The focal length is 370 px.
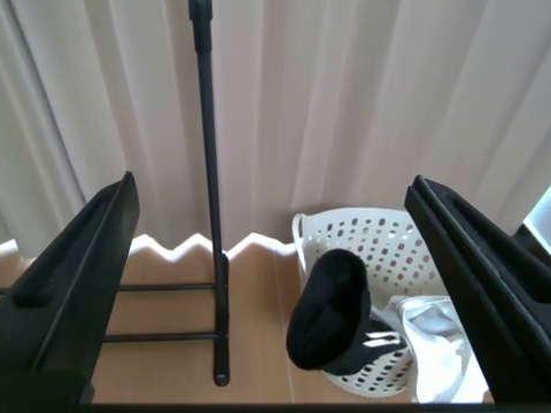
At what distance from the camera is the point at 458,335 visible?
28.08 inches

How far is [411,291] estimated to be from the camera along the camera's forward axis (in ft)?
3.542

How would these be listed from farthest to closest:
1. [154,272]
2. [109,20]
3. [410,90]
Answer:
[154,272]
[410,90]
[109,20]

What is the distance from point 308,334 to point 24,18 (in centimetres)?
84.9

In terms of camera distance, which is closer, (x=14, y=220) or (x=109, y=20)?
(x=109, y=20)

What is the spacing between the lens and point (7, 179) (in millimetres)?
968

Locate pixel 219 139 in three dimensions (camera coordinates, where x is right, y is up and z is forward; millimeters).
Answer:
(-148, 176, 977)

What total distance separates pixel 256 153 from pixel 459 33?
22.40 inches

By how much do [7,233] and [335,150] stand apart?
106.1 cm

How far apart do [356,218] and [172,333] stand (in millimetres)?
601

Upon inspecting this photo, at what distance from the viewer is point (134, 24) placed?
2.527ft

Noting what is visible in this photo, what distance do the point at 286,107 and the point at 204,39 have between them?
1.429 ft

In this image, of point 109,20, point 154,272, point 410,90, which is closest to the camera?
point 109,20

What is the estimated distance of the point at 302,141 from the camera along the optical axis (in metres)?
1.024

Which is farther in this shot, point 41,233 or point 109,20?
point 41,233

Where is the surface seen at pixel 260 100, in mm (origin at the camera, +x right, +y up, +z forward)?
(-42, 276, 971)

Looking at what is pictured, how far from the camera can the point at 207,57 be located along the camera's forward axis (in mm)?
574

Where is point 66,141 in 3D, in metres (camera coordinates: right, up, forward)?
(-0.525, 0.162, 0.892)

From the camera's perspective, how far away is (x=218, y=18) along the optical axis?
30.89 inches

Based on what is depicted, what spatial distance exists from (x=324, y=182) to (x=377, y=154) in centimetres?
17.9

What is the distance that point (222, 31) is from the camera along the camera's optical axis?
31.69 inches

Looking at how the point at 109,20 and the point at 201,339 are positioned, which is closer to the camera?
the point at 109,20

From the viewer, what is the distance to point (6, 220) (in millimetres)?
1027
